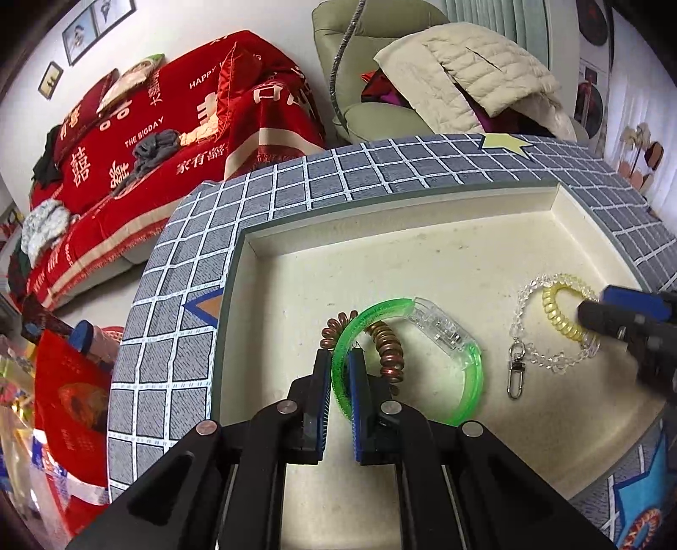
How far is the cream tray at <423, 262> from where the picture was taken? 0.175 meters.
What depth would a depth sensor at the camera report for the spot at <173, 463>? Its depth is about 0.046 meters.
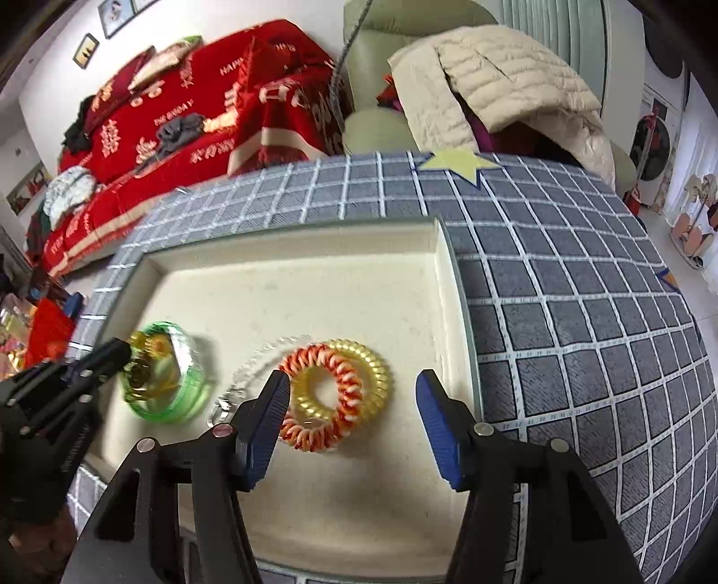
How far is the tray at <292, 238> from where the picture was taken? 0.207 meters.
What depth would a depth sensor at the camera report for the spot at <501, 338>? Its depth is about 0.158 meters.
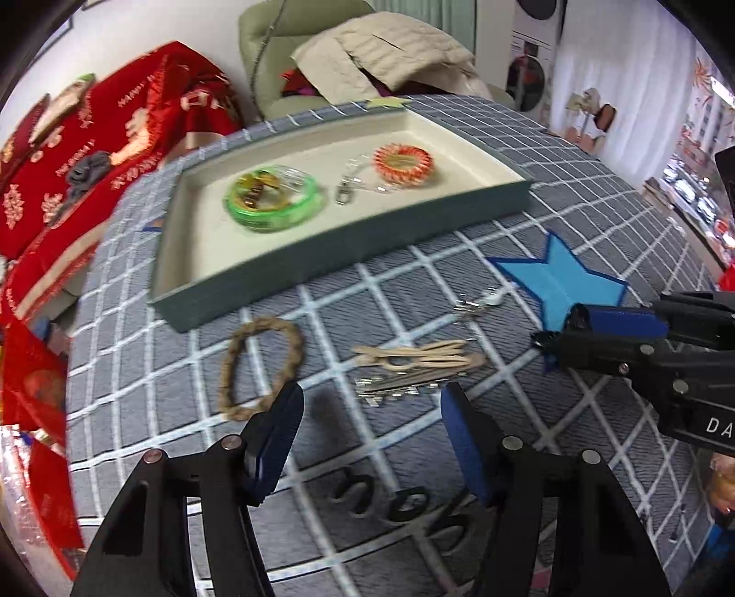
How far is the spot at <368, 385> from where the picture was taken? 0.136 meters.
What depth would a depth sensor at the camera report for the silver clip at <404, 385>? Its depth is about 0.131 meters.
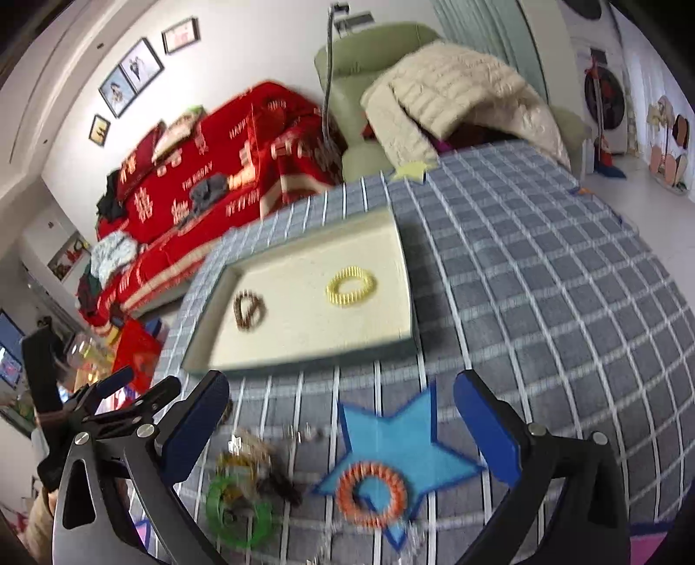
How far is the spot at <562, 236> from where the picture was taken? 0.225 meters.
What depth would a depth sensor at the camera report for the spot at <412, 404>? Its depth is about 0.196 meters.
